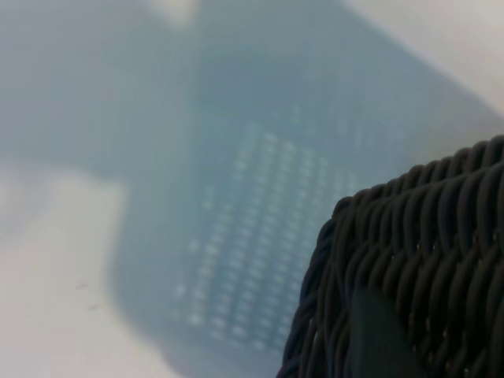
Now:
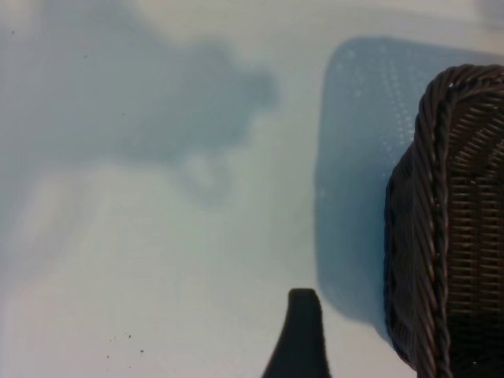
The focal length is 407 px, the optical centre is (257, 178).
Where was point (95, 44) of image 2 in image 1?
out of view
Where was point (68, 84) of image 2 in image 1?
out of view
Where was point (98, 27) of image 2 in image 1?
out of view
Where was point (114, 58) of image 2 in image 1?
out of view
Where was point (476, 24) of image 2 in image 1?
out of view
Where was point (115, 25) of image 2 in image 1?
out of view
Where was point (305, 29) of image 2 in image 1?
out of view
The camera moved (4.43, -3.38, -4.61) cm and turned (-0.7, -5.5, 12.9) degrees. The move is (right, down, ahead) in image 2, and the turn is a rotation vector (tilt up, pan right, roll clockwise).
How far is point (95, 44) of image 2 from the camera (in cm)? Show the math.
Match in image 1: out of view, so can't triangulate
Depth by eye ≈ 23.1 cm
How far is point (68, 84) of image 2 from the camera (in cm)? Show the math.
Match in image 1: out of view, so can't triangulate
Depth by eye ≈ 22.6 cm
